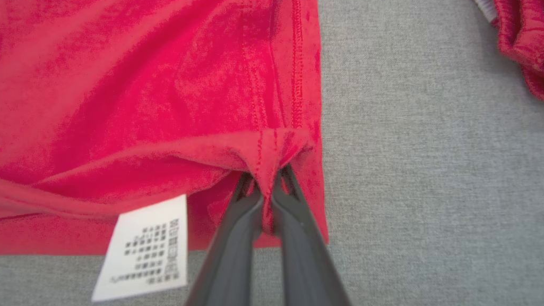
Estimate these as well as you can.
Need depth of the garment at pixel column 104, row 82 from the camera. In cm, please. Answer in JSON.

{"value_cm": 15.2}

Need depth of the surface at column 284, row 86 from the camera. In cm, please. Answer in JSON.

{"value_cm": 15.9}

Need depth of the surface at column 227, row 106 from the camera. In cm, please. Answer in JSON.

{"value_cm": 15.3}

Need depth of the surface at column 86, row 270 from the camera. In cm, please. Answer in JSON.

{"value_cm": 14.0}

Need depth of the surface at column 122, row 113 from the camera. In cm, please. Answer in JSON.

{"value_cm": 15.6}

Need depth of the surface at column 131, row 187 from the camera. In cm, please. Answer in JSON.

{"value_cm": 14.2}

